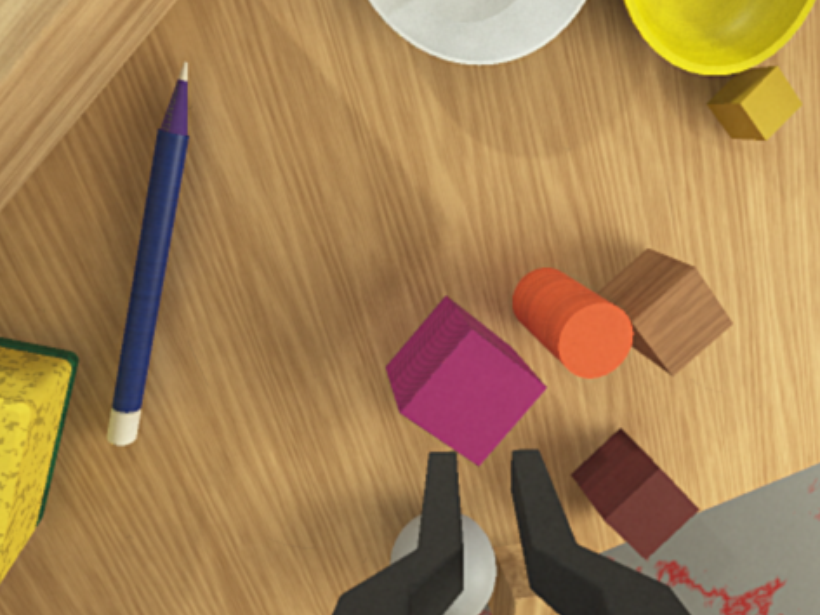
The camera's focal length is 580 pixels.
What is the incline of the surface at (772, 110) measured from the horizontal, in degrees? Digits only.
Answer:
0
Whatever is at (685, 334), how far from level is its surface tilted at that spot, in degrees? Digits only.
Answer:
0
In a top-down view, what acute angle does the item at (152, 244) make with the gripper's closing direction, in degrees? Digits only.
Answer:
74
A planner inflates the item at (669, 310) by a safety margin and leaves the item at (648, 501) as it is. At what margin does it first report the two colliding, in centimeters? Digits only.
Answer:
4.0
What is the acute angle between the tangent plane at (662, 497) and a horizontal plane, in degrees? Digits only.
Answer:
0
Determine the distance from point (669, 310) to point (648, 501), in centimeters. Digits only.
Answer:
8.2
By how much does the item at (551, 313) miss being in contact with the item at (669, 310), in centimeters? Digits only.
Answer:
0.8
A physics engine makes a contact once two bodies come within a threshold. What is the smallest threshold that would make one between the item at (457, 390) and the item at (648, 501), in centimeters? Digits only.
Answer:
6.5
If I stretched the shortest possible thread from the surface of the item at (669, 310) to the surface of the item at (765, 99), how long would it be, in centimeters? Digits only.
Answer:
5.5
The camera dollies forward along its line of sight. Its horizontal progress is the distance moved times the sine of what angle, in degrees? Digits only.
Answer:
21
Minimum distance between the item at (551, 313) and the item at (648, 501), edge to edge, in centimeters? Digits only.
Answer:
6.2
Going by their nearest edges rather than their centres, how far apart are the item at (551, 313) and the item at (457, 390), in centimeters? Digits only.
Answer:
1.0
